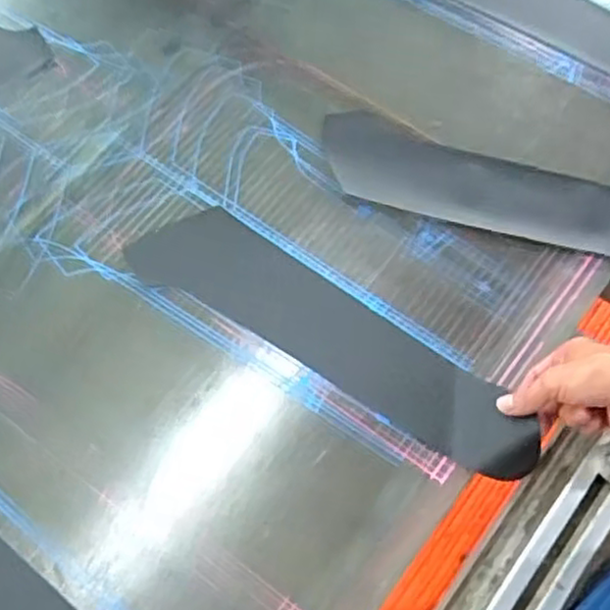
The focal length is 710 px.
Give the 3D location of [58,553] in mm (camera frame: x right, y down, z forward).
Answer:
(-223, 225, 620)

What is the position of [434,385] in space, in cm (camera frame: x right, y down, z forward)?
(12.8, 8.2, 69.5)

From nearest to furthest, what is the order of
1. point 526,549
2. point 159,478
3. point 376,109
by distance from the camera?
1. point 526,549
2. point 159,478
3. point 376,109

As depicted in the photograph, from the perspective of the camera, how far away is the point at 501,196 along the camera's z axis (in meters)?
0.778

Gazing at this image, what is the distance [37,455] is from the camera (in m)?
0.669

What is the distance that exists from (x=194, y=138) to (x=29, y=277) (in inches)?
9.54

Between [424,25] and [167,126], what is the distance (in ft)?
1.086

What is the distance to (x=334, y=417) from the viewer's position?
0.678 metres

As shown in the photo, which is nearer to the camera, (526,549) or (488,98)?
(526,549)

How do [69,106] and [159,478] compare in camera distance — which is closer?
[159,478]

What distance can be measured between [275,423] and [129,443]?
0.142 metres

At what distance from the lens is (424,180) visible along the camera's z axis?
786 millimetres

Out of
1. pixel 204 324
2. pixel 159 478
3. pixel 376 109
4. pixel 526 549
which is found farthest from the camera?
pixel 376 109

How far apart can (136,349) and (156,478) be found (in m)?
0.138

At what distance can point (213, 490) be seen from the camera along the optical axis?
648 millimetres

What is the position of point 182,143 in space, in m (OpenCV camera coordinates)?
(-0.138, -0.177, 0.844)

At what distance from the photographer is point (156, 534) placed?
2.068 ft

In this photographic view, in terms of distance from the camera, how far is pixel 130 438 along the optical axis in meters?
0.680

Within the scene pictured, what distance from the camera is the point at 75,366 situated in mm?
715

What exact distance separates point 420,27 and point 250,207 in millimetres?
319

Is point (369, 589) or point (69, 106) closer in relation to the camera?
point (369, 589)

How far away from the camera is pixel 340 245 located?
76.3 cm

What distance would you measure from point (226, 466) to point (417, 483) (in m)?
0.181
